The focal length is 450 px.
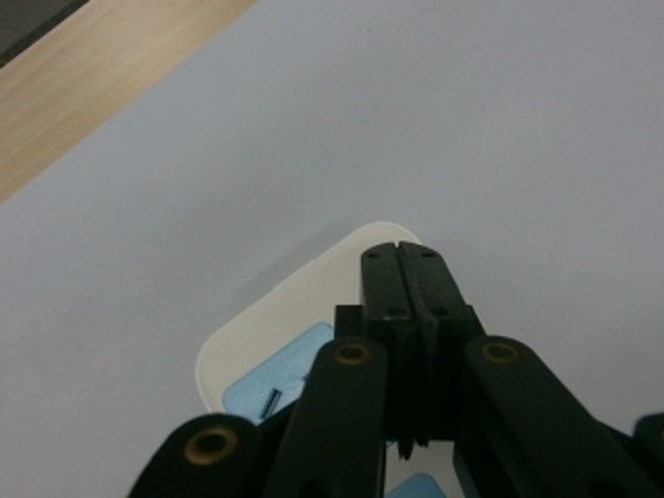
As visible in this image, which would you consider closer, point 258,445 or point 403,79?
point 258,445

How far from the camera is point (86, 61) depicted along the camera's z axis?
0.802 ft

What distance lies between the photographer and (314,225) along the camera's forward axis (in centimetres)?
16.0

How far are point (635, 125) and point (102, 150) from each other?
203mm

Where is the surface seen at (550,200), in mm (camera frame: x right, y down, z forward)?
(72, -16, 144)

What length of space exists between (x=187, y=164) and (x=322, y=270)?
0.09 meters

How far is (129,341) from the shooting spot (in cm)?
16.4

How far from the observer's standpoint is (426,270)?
97mm

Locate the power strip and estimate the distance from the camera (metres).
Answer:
(262, 330), 0.122 metres

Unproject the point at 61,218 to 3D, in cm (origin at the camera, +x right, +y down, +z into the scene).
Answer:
(-10.8, -1.2, 18.7)

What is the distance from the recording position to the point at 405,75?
170 millimetres

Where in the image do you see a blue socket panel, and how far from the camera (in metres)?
[279, 380], 0.116 metres

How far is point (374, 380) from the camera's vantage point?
6.5 cm

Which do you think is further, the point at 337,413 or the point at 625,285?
the point at 625,285

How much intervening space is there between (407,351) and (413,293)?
0.043ft

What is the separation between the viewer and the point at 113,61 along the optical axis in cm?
24.0

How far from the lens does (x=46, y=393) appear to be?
16.6cm

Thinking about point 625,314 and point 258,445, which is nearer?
point 258,445

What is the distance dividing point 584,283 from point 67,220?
0.19 meters
